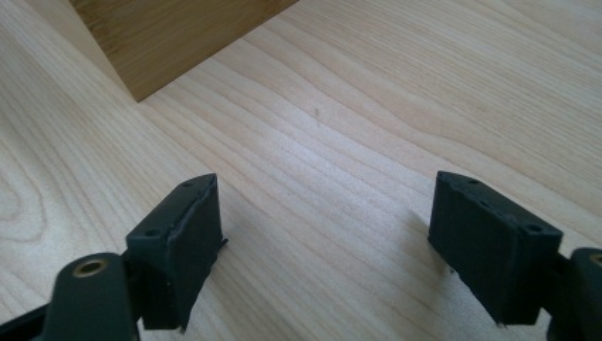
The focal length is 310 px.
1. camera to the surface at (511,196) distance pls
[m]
0.109
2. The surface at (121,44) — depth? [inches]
4.4
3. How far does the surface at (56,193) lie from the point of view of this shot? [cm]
11.1
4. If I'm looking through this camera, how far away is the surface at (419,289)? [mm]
94
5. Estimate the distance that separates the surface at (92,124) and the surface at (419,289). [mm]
138
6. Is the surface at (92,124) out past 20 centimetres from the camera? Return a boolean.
False
